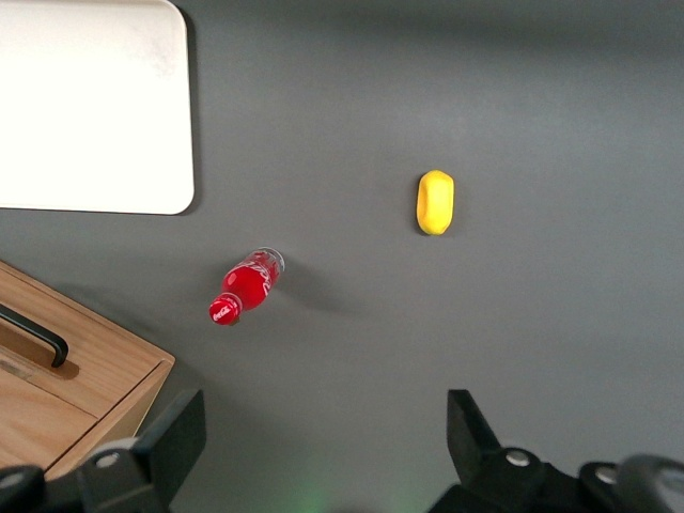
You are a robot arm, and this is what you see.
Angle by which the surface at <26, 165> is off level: 0 degrees
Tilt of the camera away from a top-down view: 14 degrees
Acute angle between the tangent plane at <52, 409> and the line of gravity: 1 degree
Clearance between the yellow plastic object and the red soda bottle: 19 cm
